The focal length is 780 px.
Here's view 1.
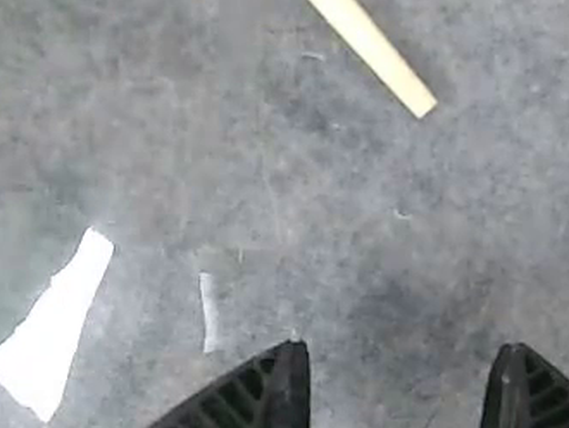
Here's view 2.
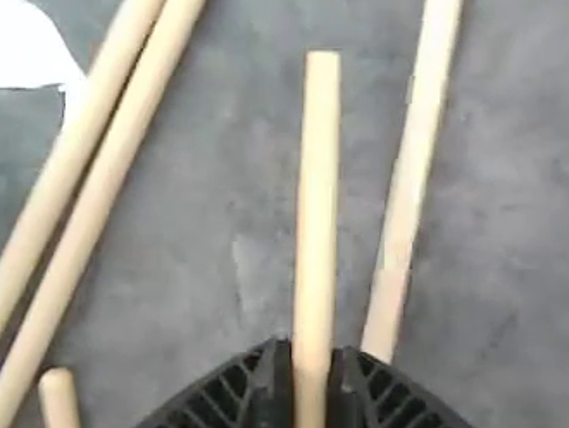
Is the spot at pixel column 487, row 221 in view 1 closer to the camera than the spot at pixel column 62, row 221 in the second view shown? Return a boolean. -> True
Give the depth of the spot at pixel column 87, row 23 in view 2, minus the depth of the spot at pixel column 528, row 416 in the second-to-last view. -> 46 mm
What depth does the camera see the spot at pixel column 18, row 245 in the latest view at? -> 157 mm
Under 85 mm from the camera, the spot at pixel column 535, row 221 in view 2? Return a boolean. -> False
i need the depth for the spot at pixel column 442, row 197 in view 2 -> 151 mm
